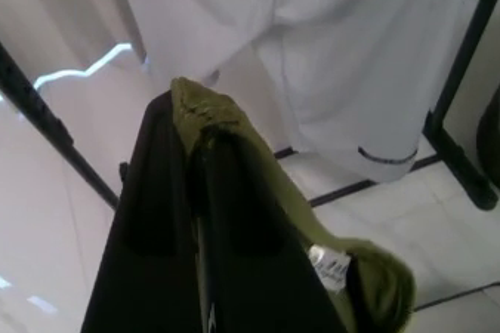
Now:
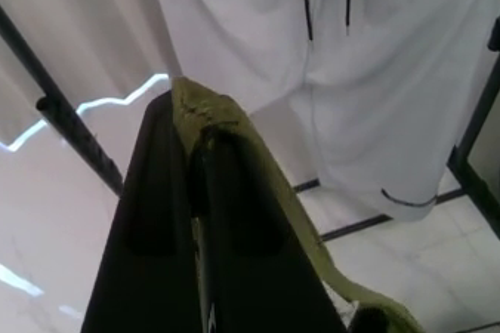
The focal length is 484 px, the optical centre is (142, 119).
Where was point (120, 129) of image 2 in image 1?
[81, 104]
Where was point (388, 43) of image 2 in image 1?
out of view
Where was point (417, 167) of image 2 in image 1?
[396, 119]
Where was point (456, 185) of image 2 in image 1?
[431, 151]
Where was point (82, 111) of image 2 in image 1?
[39, 85]
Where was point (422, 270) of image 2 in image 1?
[398, 239]
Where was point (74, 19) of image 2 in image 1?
out of view
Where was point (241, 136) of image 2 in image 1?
on the gripper
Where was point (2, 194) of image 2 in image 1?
out of view
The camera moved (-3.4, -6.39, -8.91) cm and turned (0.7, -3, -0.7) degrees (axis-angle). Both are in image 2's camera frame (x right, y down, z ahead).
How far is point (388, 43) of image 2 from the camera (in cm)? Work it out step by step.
Match in image 1: out of view, so can't triangulate
Depth: about 56.6 cm
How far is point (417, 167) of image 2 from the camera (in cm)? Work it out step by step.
Match in image 1: (396, 119)
Lens distortion: small
With the camera's turn undone = (396, 119) rotated by (-0.7, 3, 0.7) degrees = (429, 128)
Disparity in y = 128 - 167 = -39 px
Pixels from centre = 128 - 119 = 9 px
Depth = (focal length * move down - pixels from centre * move ahead) / disparity = (484 * (-6.39) - 9 * (-8.91)) / (-39) = (-3092.76 - (-80.19)) / (-39) = -3012.57 / (-39) = 77.2 cm
